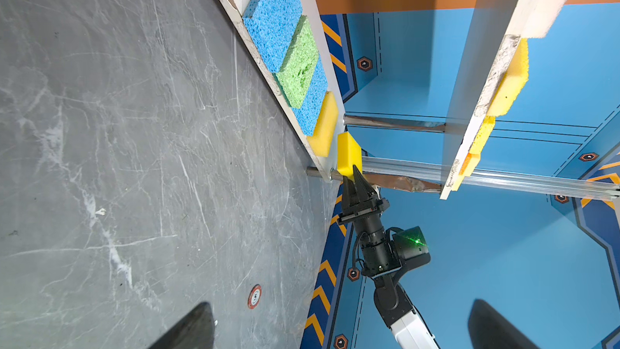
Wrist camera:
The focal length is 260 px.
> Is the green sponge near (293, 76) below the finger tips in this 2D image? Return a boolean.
false
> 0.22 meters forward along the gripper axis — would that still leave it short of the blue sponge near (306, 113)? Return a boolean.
true
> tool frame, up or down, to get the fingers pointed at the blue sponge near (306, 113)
down
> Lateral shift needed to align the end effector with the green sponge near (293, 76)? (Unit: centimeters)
6.6 to the left
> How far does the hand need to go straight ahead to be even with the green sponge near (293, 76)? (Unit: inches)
13.2
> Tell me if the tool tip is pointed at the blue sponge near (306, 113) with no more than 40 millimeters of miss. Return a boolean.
false
